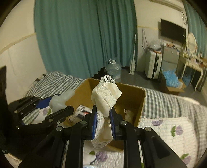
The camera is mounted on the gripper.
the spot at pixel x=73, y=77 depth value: 55.3 centimeters
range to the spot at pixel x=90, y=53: 145.9 centimeters
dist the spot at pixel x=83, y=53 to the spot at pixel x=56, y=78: 88.8 centimeters
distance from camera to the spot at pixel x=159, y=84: 135.3 centimeters
